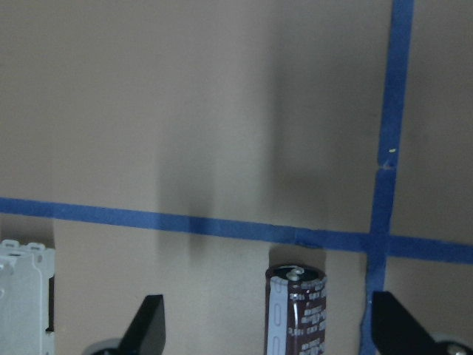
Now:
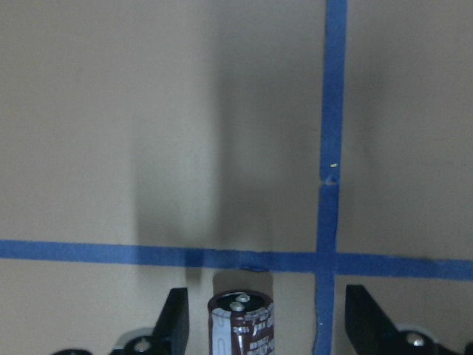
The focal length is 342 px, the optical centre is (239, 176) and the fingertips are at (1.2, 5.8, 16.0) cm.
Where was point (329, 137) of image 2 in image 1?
[390, 123]
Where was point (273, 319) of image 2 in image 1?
[326, 291]
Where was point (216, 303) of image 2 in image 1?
[273, 273]
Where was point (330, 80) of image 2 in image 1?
[394, 67]
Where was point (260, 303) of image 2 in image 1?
[314, 275]
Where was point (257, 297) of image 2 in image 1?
[311, 271]
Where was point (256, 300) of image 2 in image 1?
[310, 273]
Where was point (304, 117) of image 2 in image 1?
[364, 103]
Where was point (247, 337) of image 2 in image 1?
[302, 304]
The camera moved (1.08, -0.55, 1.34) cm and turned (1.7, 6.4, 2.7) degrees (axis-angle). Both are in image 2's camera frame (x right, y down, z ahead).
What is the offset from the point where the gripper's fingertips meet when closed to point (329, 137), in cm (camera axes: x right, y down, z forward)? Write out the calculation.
Same point in image 1: (390, 123)
Lens distortion: small, but there's too little parallax to triangulate reliably
Depth by eye: about 16.8 cm
Right of the camera = (x - centre x) * depth / focal length = (329 - 239) * 16.8 / 342 = 4.4 cm
Down from the camera = (y - centre y) * depth / focal length = (137 - 176) * 16.8 / 342 = -1.9 cm
From the fingertips = (right, down, depth) - fingertips = (4.4, -1.9, 16.8) - (1.2, 5.8, 16.0) = (3.2, -7.7, 0.8) cm
Between the fingers? no
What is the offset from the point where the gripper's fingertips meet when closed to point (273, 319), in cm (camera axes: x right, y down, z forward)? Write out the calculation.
Same point in image 1: (326, 291)
Lens distortion: small
Corrected for the turn = (326, 291) rotated by (-1.7, -6.4, -2.7) degrees = (292, 296)
Parallax in y = 296 - 319 = -23 px
Pixels from centre = 296 - 176 = 120 px
Depth = (focal length * move down - pixels from centre * move ahead) / parallax = (342 * (-0.55) - 120 * 1.34) / (-23) = (-188.1 - 160.8) / (-23) = -348.9 / (-23) = 15.2 cm
Right of the camera = (x - centre x) * depth / focal length = (273 - 239) * 15.2 / 342 = 1.5 cm
Down from the camera = (y - centre y) * depth / focal length = (319 - 176) * 15.2 / 342 = 6.4 cm
From the fingertips = (right, down, depth) - fingertips = (1.5, 6.4, 15.2) - (1.2, 5.8, 16.0) = (0.3, 0.6, -0.8) cm
Between the fingers? yes
